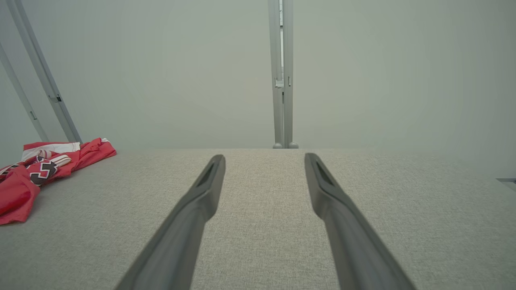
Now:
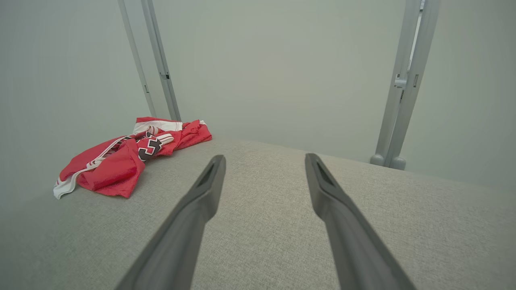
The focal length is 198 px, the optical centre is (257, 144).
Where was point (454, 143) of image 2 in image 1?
[324, 124]
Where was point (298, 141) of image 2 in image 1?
[212, 144]
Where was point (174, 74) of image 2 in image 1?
[66, 95]
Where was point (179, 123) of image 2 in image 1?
[77, 143]
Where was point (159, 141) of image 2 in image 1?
[53, 164]
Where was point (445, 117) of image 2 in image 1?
[314, 105]
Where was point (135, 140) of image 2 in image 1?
[24, 166]
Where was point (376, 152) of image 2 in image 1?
[276, 141]
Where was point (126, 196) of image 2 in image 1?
[22, 220]
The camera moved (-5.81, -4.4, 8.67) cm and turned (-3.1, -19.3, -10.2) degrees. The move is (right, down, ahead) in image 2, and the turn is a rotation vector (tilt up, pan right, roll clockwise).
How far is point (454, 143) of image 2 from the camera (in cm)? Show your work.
Same point in image 1: (324, 124)
Lens distortion: too large to triangulate
Estimated depth ≈ 55.6 cm
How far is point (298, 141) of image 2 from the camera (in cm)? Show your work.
Same point in image 1: (212, 144)
Lens distortion: small
Corrected for the turn = (212, 144) rotated by (3.1, 19.3, 10.2) degrees = (281, 131)
Disparity in x = 281 - 298 = -17 px
Pixels from centre = 281 - 257 = 24 px
Depth = (focal length × move right - pixels from centre × move ahead) / disparity = (198 × (-5.81) - 24 × 8.67) / (-17) = (-1150.38 - 208.08) / (-17) = -1358.46 / (-17) = 79.9 cm
